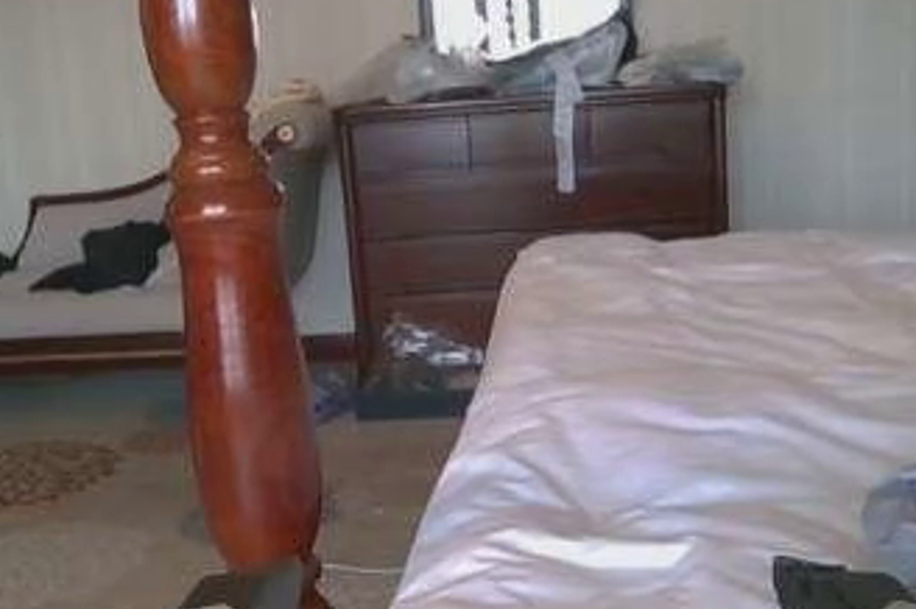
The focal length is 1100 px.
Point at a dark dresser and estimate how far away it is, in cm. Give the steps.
Location: (451, 188)
Edge pixels: (350, 241), (725, 207)
Apparent size = √((725 - 350)² + (241 - 207)²) = 377 px
Actual size ≈ 115.1 cm
Depth = focal length × actual size / apparent size = 1100 × 115.1 / 377 = 335.8 cm
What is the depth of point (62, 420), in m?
3.365
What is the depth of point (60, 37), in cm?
386.3
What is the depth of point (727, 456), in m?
0.783
